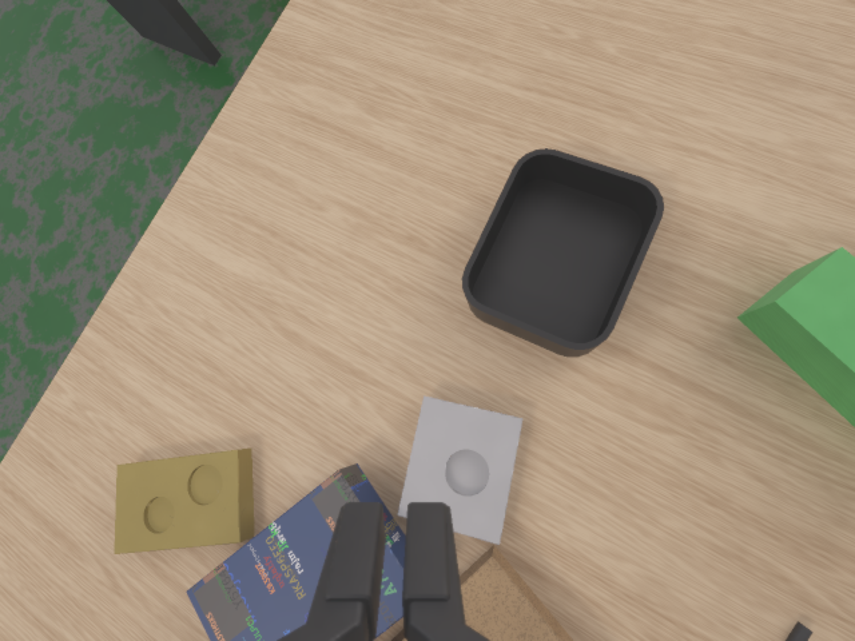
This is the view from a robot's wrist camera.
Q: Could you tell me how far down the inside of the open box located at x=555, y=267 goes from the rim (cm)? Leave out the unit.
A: 3.0
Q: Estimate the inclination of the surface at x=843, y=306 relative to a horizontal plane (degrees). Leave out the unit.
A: 0
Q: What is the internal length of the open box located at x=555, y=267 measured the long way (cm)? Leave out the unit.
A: 10.2
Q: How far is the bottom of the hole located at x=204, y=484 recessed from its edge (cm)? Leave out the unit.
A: 0.3
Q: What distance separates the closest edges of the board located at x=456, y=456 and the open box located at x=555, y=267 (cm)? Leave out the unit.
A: 4.5
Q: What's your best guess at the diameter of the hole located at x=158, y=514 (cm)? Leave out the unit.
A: 2.3
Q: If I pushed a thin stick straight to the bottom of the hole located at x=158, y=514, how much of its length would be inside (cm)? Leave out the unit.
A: 0.4
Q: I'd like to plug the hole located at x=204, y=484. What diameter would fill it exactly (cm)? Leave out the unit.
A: 2.5
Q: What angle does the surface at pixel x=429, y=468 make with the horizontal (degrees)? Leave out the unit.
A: 0
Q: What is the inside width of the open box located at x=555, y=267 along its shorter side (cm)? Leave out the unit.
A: 8.3
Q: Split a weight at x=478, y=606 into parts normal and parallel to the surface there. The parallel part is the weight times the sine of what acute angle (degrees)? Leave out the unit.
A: 0
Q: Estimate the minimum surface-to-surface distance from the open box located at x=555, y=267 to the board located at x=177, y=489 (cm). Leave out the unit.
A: 17.6
